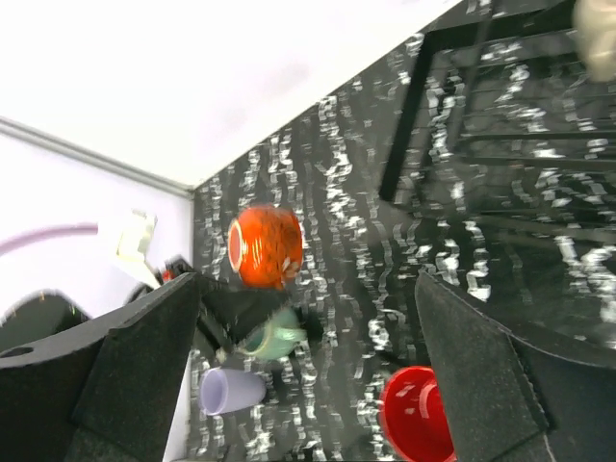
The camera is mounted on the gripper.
**What distance is the point at [238, 292] from the camera at, in meters?**
0.359 m

**How far does the camera sit from the point at [382, 197], in meters?**
0.595 m

**Point to the rack, then give the depth in meters.**
[500, 115], 0.559 m

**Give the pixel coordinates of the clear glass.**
No clear glass in view, so I can't say.

